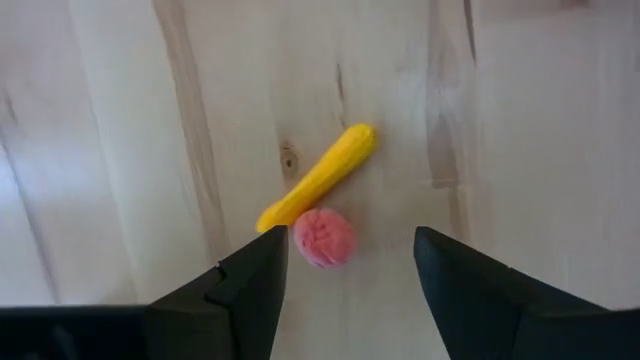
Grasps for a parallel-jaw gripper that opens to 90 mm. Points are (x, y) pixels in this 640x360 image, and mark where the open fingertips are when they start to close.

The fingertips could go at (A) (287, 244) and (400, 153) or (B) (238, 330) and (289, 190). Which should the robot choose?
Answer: A

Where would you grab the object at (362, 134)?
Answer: [[287, 155], [367, 266]]

